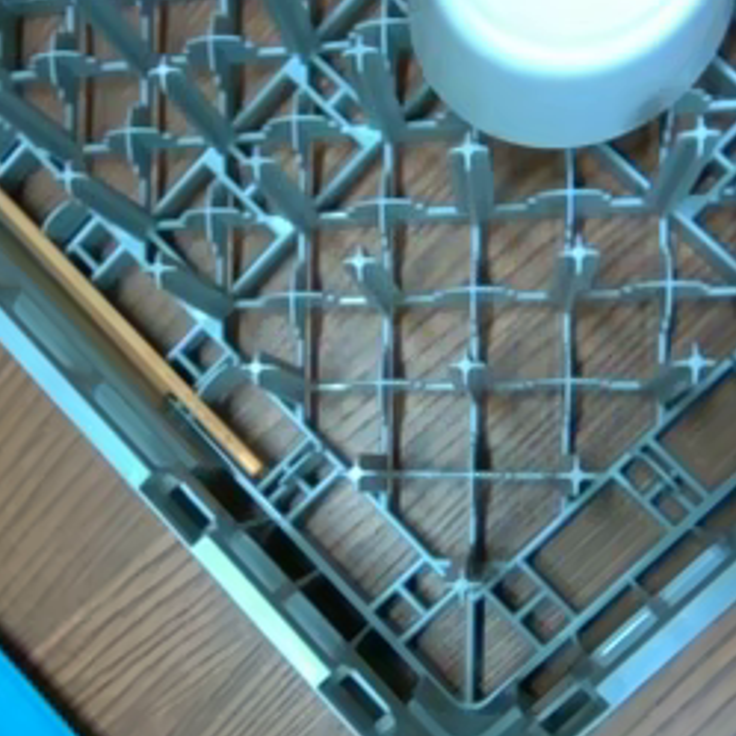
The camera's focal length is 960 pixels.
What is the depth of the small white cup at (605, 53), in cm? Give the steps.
True span ~ 10.2 cm
Edges: (418, 53), (713, 53)
Span in the image = 713 - 418 = 295 px
Distance = focal length * true span / span in the image = 960 * 10.2 / 295 = 33.2 cm
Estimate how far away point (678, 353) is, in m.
0.39
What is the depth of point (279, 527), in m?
0.42
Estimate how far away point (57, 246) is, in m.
0.44
